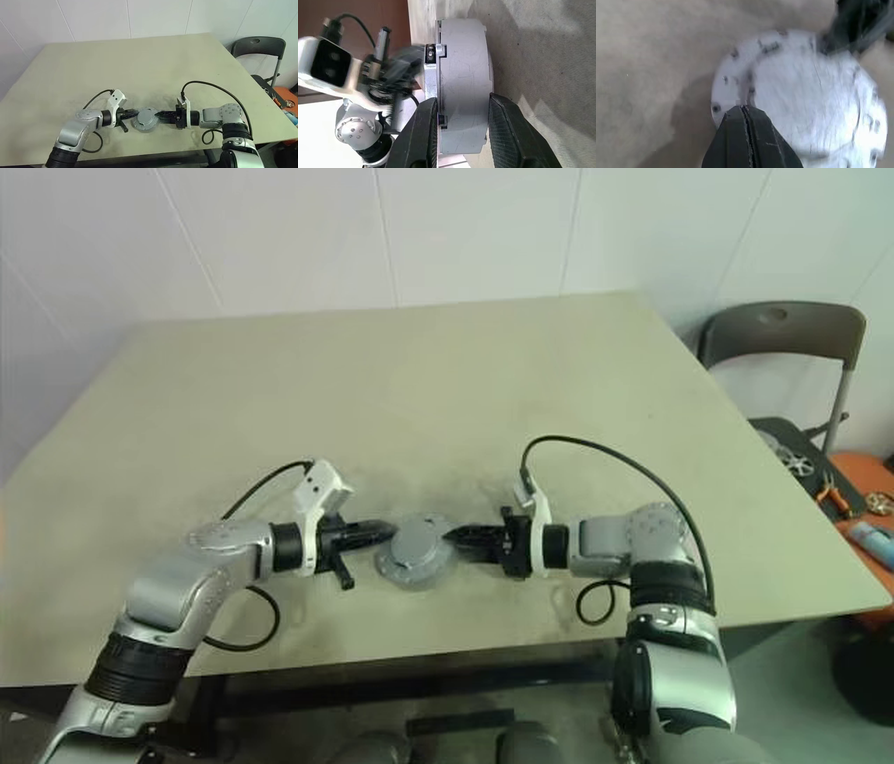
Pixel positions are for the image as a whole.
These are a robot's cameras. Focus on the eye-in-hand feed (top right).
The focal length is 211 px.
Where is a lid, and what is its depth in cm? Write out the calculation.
Position in the image: (809, 107)
Endpoints: (730, 53), (880, 158)
Span in the image = sqrt((880 - 730)^2 + (158 - 53)^2) = 183 px
Physical span ≈ 9.7 cm
Distance from the camera = focal length * physical span / span in the image = 211 * 9.7 / 183 = 11.2 cm
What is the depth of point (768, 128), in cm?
7.5
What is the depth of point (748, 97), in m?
0.109
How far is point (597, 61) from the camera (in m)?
0.138
